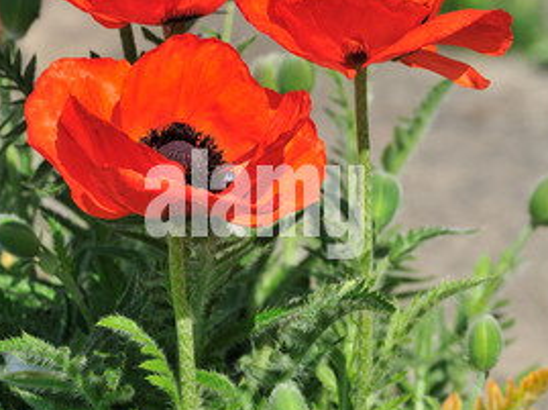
The red poppy flower at (176,135), length end to end?

Roughly 5 inches.

How far is the poppy petal at (455,33) away from the red poppy flower at (176,135)?

Roughly 5 inches.

Need depth of the black flower center at (192,154) from the camera.

Roughly 30 inches.

Distance of the red poppy flower at (176,135) from the lens?

Roughly 31 inches.

